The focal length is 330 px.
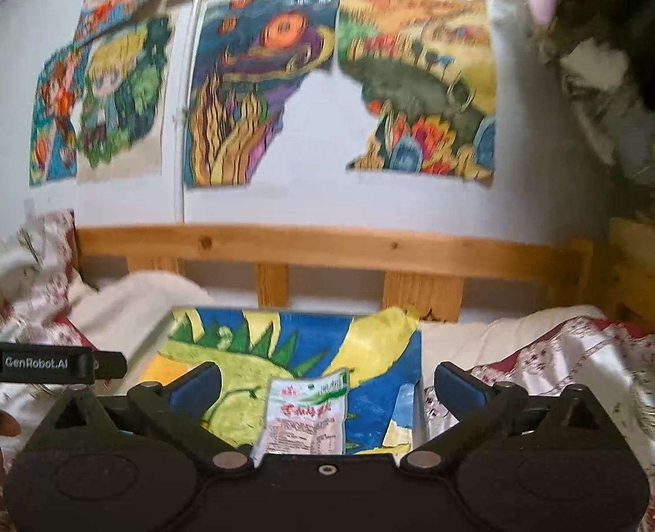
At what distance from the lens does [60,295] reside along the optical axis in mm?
408

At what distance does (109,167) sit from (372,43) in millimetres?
542

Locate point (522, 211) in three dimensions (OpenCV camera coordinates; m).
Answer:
(0.315, -0.093, 0.465)

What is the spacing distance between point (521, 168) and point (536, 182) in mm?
36

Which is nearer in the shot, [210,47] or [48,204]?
[210,47]

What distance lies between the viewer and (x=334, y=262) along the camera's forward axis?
45.9 centimetres

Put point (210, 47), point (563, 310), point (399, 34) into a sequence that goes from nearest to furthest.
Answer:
point (563, 310) < point (399, 34) < point (210, 47)

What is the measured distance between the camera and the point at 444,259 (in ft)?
1.43

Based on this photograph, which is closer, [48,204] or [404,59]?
[404,59]

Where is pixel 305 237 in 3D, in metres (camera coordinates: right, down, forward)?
(-0.030, -0.040, 0.458)

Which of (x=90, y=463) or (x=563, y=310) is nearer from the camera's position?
(x=90, y=463)

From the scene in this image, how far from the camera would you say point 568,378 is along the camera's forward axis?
10.12 inches

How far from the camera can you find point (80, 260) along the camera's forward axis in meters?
0.53

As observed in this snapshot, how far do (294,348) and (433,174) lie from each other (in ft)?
1.07

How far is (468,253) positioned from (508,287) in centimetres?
9.0

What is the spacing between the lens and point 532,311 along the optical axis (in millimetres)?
444

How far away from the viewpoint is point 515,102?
424 millimetres

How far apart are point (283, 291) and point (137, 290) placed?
0.753ft

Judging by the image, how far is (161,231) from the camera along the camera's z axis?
0.49 m

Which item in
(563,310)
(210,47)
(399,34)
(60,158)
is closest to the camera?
(563,310)

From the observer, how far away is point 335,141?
0.49 meters

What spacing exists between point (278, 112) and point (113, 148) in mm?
353

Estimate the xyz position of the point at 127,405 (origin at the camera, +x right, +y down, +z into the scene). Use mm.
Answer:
(-56, 38, 74)
